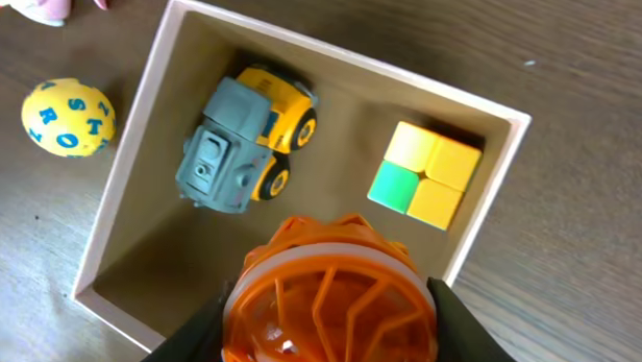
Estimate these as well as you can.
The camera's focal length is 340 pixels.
Give an estimate of the distance between the orange ribbed ball located at 332,294 and the spot at 21,98. Report lengths in centimeters. A rough figure will do.
43 cm

Work out how far the spot at 630,285 is from the camera's viewpoint. Report lengths in centimeters. A rough figure will do.
22 cm

Figure out whether the coloured cube located at 430,173 or the orange ribbed ball located at 332,294 is nearer the camera.
the orange ribbed ball

What is the direct line distance between the coloured cube located at 430,173 and the spot at 543,139, in centimeters? A rough figure will do.
9 cm

Would you say the spot at 433,111 is behind the spot at 21,98, depth-wise, from the camera's view?
nope

need distance the spot at 433,111 to the spot at 93,19
Report lengths in centimeters. A rough figure will do.
33 cm

Along the camera's depth axis, how much farther is the spot at 93,19 than the spot at 635,220, in centimeters? A rough figure will do.
10 cm

Which is nearer in depth, the spot at 108,47 or the spot at 543,139?
the spot at 543,139

